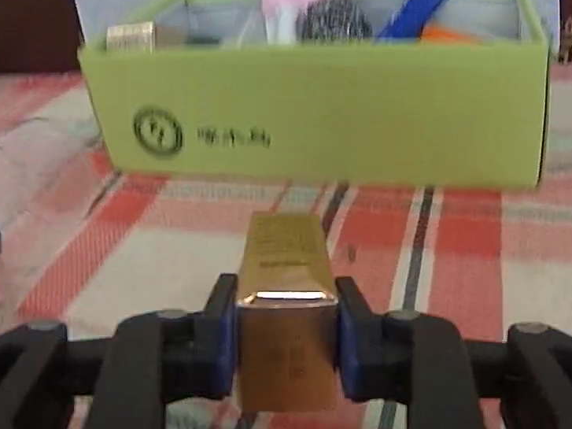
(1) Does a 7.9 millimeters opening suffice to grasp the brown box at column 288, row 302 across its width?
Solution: nope
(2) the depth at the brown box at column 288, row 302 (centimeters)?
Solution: 11.6 centimeters
